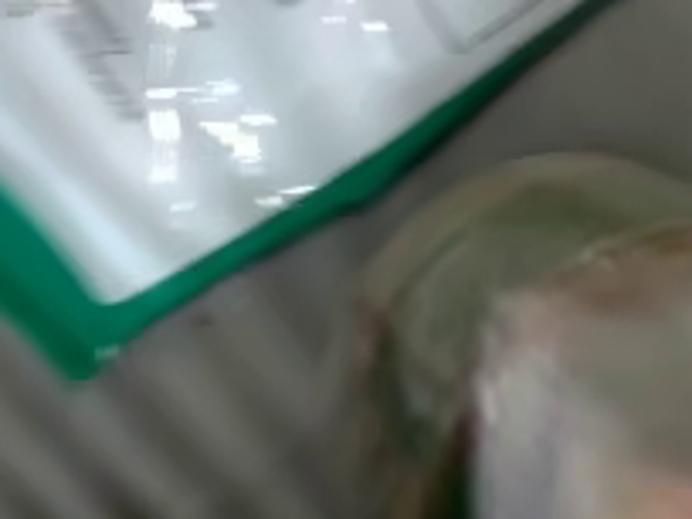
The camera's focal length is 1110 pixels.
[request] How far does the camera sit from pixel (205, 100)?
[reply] about 146 mm
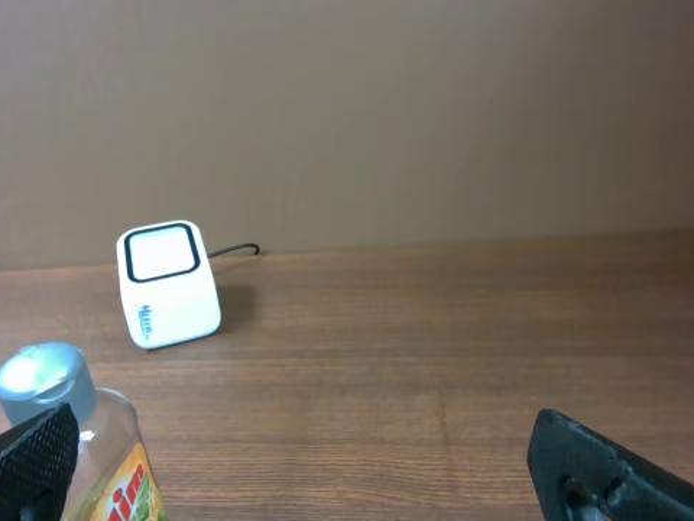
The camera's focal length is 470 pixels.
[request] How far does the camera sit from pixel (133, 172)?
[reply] about 579 mm
